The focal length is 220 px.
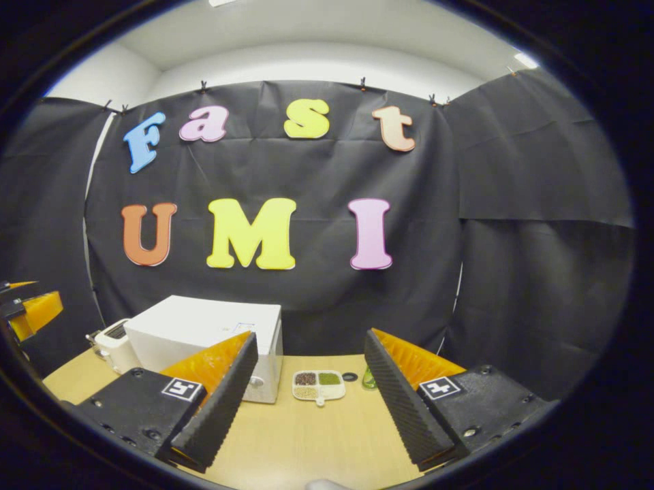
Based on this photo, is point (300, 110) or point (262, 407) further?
point (300, 110)

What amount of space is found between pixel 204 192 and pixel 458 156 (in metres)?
1.20

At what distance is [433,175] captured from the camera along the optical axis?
0.88m

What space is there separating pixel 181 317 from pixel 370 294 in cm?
70.9

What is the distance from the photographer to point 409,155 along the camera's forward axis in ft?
2.84

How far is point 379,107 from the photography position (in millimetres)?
856

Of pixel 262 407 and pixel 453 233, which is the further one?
pixel 453 233

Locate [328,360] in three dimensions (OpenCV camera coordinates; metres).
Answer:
(0.015, 0.484, 0.705)

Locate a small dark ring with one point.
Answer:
(349, 377)

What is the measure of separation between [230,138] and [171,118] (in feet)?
1.39

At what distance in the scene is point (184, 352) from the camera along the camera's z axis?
388 mm

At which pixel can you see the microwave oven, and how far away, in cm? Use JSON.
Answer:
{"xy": [206, 339], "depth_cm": 41.4}

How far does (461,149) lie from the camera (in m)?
0.82

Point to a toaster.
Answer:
(114, 344)

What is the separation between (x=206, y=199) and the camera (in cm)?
78.3

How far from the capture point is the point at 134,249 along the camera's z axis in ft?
2.40

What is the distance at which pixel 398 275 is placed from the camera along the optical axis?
879 mm

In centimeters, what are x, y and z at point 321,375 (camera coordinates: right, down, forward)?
(-0.7, 48.7, 60.0)

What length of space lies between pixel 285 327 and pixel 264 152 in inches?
33.10

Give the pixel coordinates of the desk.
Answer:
(301,435)

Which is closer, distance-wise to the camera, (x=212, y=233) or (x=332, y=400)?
(x=332, y=400)

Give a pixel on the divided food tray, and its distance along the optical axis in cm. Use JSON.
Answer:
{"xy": [318, 384], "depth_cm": 54.8}
